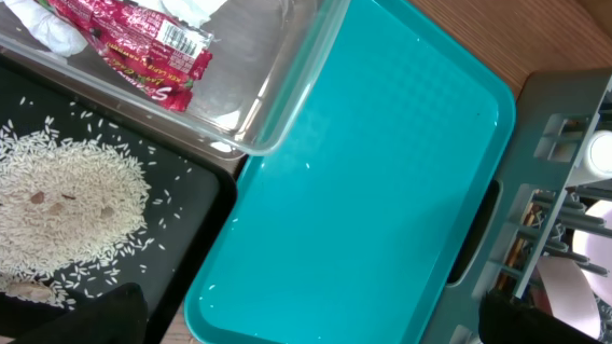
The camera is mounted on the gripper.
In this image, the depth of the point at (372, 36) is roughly 38 cm.
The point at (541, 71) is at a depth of 47 cm.
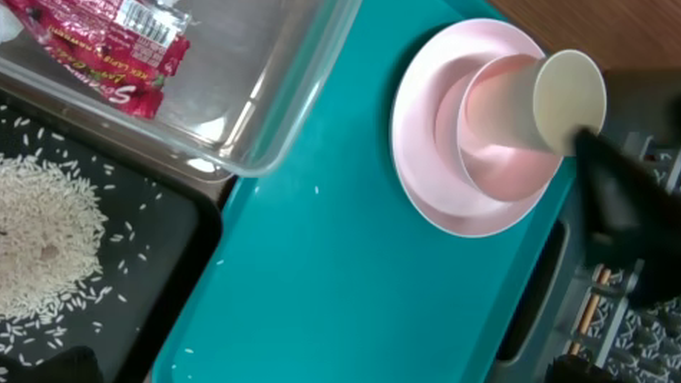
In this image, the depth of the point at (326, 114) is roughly 37 cm.
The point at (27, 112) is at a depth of 29 cm.
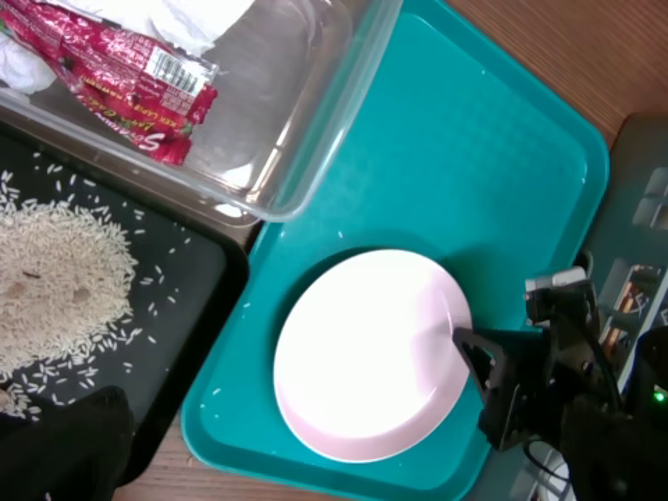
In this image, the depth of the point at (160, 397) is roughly 34 cm.
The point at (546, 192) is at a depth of 44 cm.
